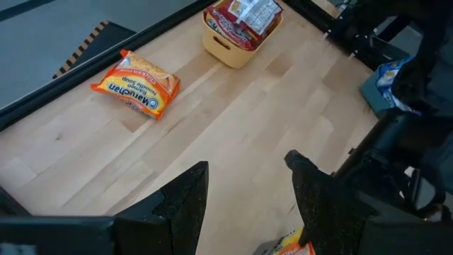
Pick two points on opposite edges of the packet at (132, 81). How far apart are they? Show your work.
Real size ~ 12.8 cm
Endpoints: (110, 69), (170, 103)
Size in the image = sqrt((170 - 110)**2 + (103 - 69)**2) = 69 px
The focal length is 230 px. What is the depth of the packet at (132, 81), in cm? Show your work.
Depth = focal length * real size / size in the image = 230 * 12.8 / 69 = 42.7 cm
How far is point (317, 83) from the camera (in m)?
0.639
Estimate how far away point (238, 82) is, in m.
0.561
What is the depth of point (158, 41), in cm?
54.4
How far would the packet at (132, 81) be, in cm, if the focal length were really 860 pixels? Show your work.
Depth = focal length * real size / size in the image = 860 * 12.8 / 69 = 159.5 cm
